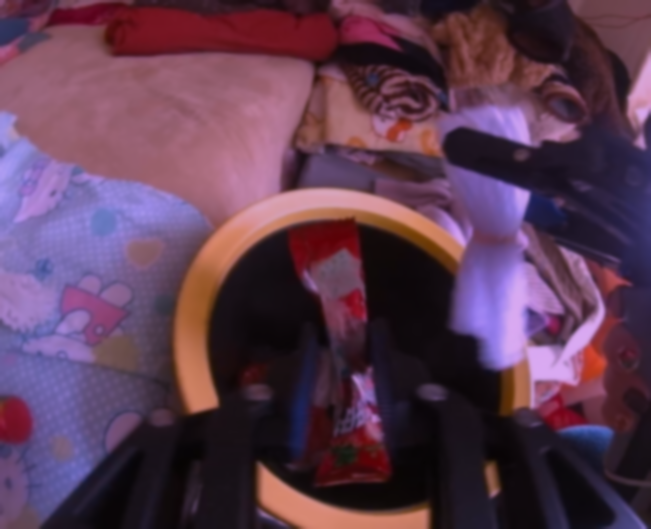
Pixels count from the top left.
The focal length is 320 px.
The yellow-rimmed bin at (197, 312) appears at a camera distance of 6.6 inches.
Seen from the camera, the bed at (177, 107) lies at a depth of 13.7 inches.
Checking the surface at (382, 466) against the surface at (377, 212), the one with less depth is the surface at (382, 466).
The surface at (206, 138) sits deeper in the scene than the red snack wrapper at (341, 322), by 8.1 inches.
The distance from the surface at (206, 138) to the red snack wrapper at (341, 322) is 11.8 inches.
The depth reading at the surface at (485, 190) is 5.4 inches.
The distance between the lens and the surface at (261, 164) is 16.0 inches.
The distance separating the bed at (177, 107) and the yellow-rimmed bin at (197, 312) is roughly 12.7 inches.
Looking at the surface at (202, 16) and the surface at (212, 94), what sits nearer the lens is the surface at (212, 94).
